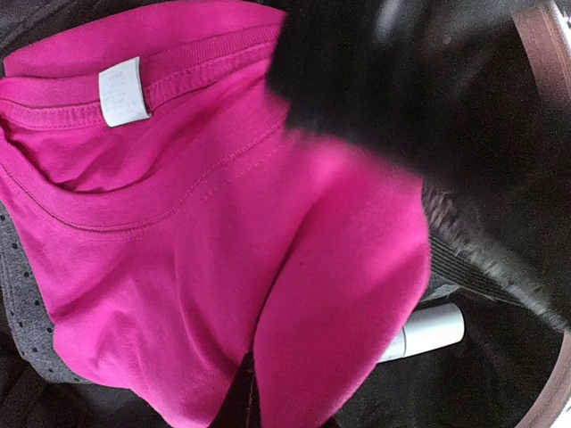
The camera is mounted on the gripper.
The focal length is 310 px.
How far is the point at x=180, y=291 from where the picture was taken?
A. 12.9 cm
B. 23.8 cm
A.
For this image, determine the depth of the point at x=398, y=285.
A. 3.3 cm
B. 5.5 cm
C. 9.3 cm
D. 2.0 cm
C.
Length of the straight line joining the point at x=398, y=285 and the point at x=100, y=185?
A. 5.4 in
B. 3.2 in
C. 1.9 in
A.
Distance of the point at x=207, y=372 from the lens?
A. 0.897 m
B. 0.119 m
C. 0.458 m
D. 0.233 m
B.
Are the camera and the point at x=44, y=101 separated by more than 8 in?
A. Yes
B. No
B.
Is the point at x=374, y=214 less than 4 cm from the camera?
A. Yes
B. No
B.
